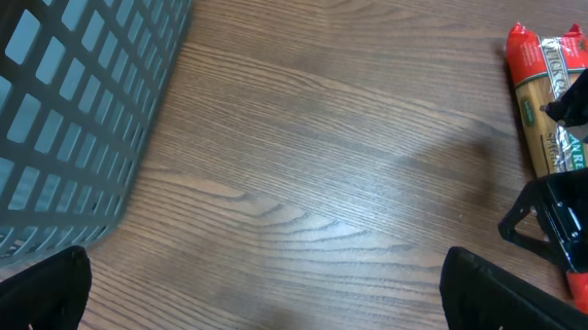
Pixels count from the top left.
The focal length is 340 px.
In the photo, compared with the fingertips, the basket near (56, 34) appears higher.
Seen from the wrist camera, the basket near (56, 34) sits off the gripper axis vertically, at 5 centimetres up.
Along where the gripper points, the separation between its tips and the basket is 12 centimetres.
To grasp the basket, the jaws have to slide left.
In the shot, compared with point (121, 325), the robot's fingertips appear higher.
